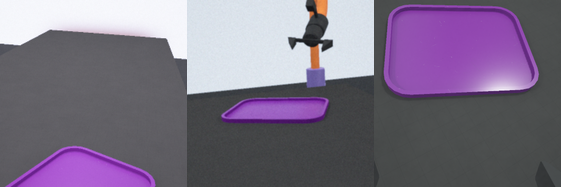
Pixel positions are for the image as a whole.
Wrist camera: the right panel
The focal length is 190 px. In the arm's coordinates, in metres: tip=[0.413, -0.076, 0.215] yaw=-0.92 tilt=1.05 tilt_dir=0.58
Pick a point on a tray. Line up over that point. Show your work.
Tray: at (456, 51)
Going straight down, the gripper lands at: (443, 184)
Gap right in the image ≈ 0.018 m
Gap up in the image ≈ 0.227 m
Image right, in the arm's axes = (cos(yaw), sin(yaw)) = (cos(-0.92), sin(-0.92)) = (0.606, -0.796)
Image up, in the arm's axes = (-sin(yaw), cos(yaw)) = (0.796, 0.606)
Move = gap right × image right + gap up × image up = 0.018 × (0.606, -0.796) + 0.227 × (0.796, 0.606) = (0.192, 0.123) m
Goal = tip + move = (0.413, -0.076) + (0.192, 0.123) = (0.605, 0.047) m
Distance to move = √(0.192² + 0.123²) = 0.228 m
Lined up before the move (within 0.02 m)? 0.228 ≥ 0.02, so no
